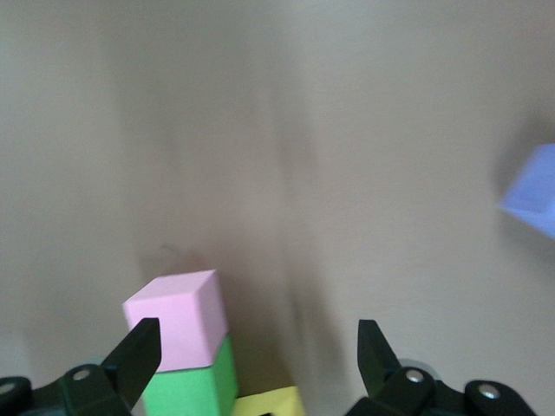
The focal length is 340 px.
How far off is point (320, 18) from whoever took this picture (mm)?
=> 279mm
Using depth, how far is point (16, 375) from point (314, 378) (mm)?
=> 310mm
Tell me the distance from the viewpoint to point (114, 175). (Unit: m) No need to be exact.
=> 0.31m
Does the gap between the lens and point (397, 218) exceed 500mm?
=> nope
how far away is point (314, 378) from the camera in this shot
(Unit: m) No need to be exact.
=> 0.32m
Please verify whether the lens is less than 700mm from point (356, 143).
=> yep
